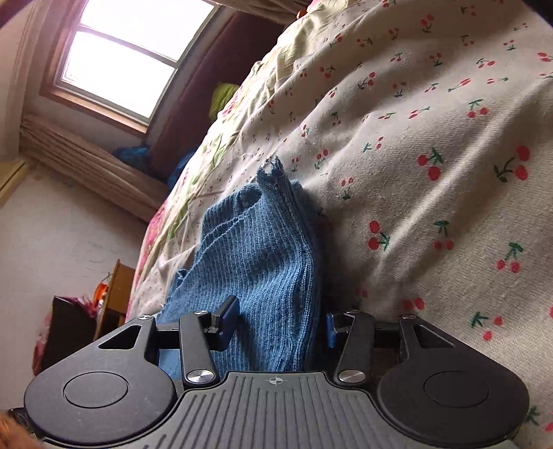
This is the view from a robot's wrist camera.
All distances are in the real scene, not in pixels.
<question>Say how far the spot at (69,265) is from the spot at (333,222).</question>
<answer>Approximately 2.35 metres</answer>
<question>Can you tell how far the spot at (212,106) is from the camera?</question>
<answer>Approximately 1.72 metres</answer>
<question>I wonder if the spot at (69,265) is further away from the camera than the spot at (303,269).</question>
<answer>Yes</answer>
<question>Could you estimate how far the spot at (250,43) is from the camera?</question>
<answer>Approximately 1.45 metres</answer>
